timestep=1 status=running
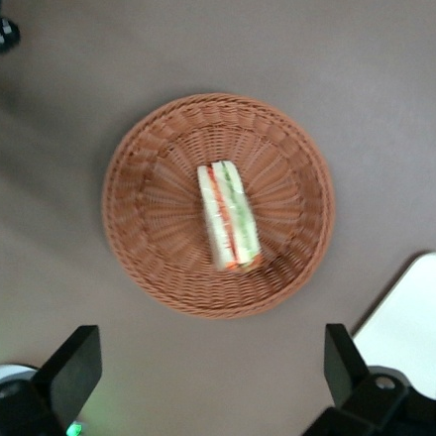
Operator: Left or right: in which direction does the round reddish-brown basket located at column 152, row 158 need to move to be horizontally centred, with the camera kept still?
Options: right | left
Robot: right
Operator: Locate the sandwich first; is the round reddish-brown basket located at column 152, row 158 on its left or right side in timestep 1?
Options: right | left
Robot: left
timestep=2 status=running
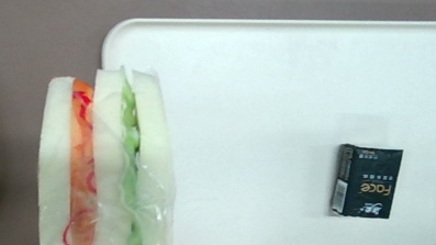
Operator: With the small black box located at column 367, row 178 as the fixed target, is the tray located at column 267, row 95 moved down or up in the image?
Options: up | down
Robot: down
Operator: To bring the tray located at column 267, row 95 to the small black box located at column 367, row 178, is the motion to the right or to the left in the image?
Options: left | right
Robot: right
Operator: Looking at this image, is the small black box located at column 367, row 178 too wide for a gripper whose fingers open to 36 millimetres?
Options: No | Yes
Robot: Yes
